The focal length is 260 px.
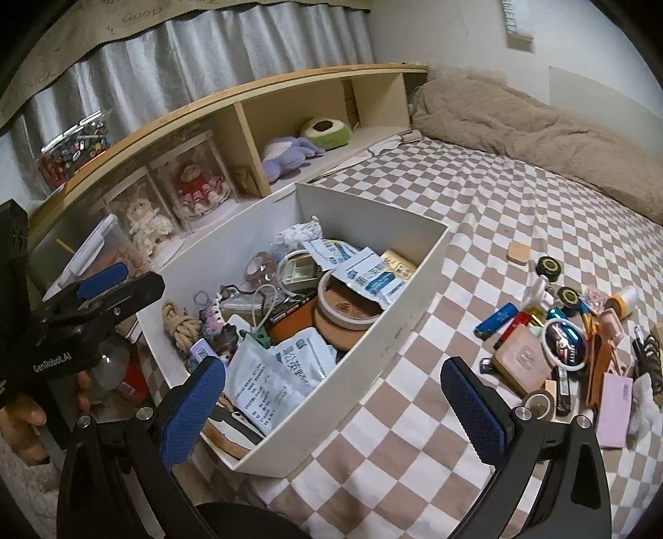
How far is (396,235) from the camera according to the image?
325 millimetres

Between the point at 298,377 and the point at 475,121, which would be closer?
the point at 298,377

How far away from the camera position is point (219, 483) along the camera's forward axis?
20.2 cm

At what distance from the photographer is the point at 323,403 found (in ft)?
0.571

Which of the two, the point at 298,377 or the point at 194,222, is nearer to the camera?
the point at 298,377

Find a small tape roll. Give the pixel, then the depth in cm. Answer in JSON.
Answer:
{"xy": [538, 402], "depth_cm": 17.9}

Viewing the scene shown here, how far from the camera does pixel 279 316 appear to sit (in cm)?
29.0

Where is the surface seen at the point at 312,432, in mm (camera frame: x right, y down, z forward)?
(-18, 123, 189)

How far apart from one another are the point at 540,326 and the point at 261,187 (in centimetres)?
61.1

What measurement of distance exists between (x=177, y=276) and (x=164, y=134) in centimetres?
28.5

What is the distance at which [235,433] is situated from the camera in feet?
0.531

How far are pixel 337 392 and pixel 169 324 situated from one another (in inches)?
9.34

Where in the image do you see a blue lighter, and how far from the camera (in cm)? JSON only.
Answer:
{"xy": [495, 320], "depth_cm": 28.8}

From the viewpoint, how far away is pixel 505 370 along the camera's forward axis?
22.7cm

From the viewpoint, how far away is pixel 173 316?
0.287 meters

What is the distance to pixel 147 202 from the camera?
1.456ft

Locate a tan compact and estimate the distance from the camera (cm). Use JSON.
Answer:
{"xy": [523, 359], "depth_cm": 22.5}

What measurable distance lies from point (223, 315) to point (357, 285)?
17.5cm

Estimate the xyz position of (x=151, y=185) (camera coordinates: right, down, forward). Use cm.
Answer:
(-41.0, -22.5, 43.8)

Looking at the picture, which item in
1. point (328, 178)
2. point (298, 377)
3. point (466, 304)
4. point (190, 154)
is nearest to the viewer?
point (298, 377)

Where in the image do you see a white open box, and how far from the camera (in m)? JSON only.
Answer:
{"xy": [373, 216], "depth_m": 0.333}
